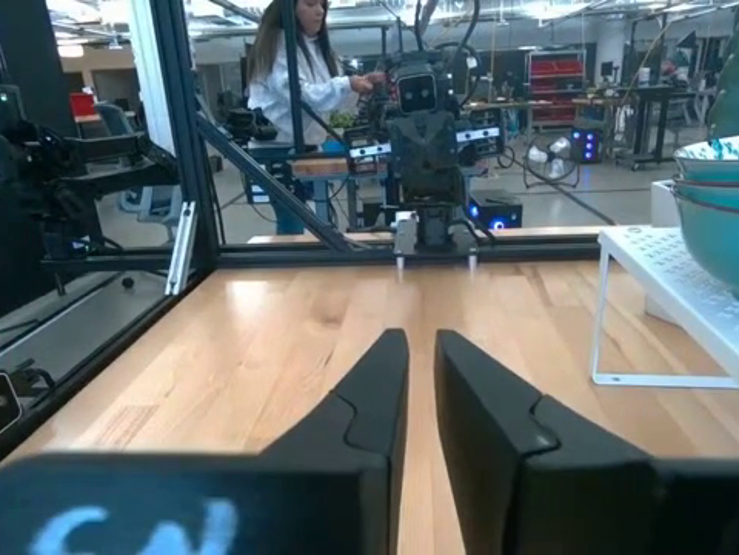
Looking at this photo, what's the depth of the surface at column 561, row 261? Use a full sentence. The range from the camera to the surface at column 561, row 261 is 69.3 cm.
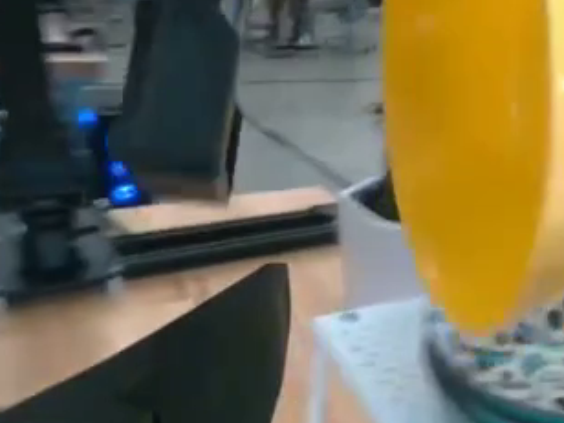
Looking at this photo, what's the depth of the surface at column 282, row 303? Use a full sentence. The range from the camera to the surface at column 282, row 303 is 9.9 cm.
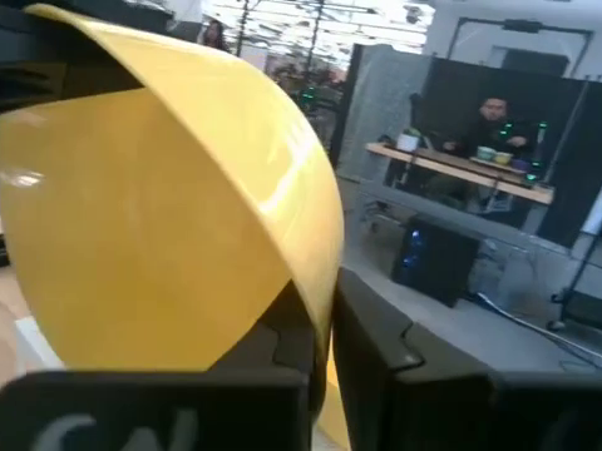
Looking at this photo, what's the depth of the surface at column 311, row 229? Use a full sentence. The range from the camera to the surface at column 311, row 229 is 8.3 cm.
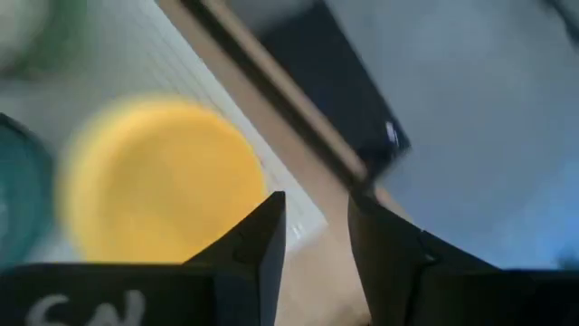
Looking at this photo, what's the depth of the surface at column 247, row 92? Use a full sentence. The range from the camera to the surface at column 247, row 92 is 35.1 cm.
